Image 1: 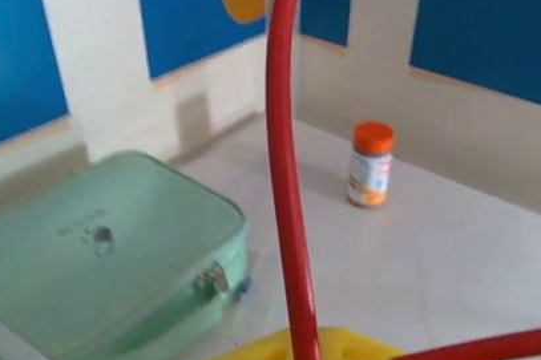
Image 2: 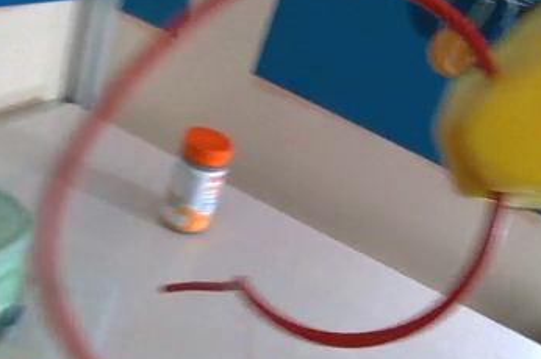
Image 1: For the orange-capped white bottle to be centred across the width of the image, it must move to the left.
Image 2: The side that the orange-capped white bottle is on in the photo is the left.
